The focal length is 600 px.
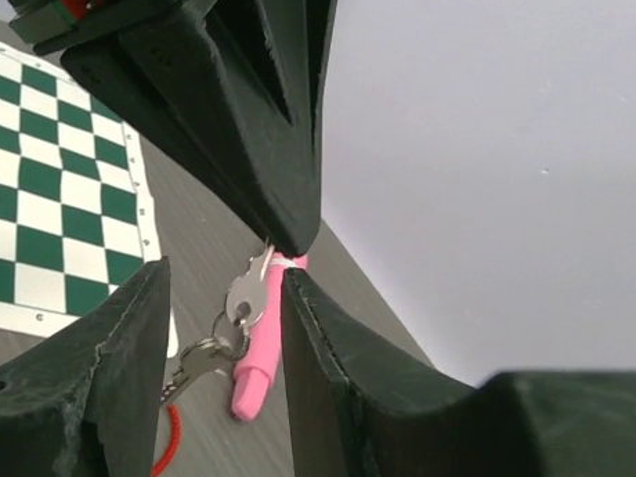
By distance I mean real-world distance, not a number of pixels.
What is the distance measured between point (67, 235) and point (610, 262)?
0.54 meters

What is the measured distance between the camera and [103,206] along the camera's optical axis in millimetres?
500

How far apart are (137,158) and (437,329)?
411 mm

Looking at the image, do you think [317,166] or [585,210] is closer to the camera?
[317,166]

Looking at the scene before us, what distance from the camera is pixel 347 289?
0.71 metres

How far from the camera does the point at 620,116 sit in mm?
647

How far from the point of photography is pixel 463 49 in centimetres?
71.3

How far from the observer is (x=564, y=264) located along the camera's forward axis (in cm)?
68.4

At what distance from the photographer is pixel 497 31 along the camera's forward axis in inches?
27.32

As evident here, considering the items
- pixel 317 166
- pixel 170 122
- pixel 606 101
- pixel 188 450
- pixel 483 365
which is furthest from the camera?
pixel 483 365

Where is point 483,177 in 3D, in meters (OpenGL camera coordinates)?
(0.185, 0.071, -0.716)

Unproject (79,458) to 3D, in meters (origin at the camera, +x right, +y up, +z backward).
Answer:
(-0.026, -0.024, -0.062)

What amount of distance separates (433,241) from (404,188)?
0.07 meters

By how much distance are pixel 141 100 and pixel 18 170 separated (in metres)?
0.37

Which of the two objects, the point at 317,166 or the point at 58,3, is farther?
the point at 317,166

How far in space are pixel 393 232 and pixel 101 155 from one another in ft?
1.25

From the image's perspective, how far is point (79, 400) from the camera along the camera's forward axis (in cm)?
6.4

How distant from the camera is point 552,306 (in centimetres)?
69.3

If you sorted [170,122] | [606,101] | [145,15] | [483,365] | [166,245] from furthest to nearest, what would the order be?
[483,365], [606,101], [166,245], [170,122], [145,15]

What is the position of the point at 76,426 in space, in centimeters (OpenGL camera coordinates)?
(-2.5, -2.0, -6.0)

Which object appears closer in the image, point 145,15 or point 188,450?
point 145,15

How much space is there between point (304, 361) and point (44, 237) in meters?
0.40

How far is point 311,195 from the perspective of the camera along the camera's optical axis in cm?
16.7
